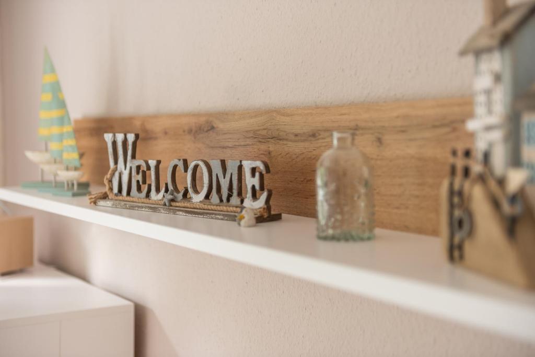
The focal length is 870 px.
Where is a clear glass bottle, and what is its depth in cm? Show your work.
Location: (344, 192)
Endpoints: (341, 131), (347, 240)
Size in the image = sqrt((347 - 341)**2 + (240 - 131)**2) = 109 px
Actual size ~ 13.0 cm
Depth = focal length * actual size / size in the image = 870 * 13.0 / 109 = 103.8 cm
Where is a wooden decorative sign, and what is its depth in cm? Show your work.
Location: (187, 196)
Endpoints: (107, 175), (269, 199)
Size in the image = sqrt((269 - 107)**2 + (199 - 175)**2) = 164 px
Actual size ~ 23.8 cm
Depth = focal length * actual size / size in the image = 870 * 23.8 / 164 = 126.3 cm
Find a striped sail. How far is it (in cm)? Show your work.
Location: (56, 117)
Endpoints: (44, 50), (66, 164)
Size in the image = sqrt((66 - 44)**2 + (164 - 50)**2) = 116 px
Actual size ~ 22.0 cm
Depth = focal length * actual size / size in the image = 870 * 22.0 / 116 = 165.0 cm
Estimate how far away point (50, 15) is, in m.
2.040
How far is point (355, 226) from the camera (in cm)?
104.6
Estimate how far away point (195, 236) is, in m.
1.094
